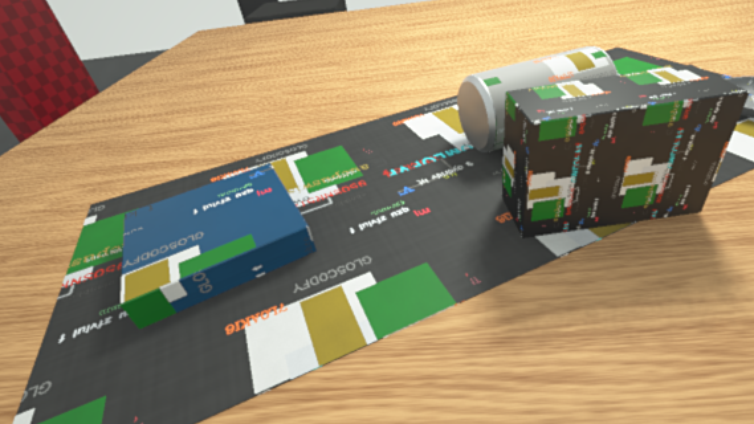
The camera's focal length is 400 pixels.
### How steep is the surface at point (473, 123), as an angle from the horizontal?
90°.

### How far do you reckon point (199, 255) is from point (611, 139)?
25.4 cm.

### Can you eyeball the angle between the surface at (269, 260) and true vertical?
0°.

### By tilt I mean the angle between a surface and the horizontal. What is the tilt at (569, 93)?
0°.

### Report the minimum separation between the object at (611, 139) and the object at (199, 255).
13.6 cm.

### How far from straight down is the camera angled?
53°.

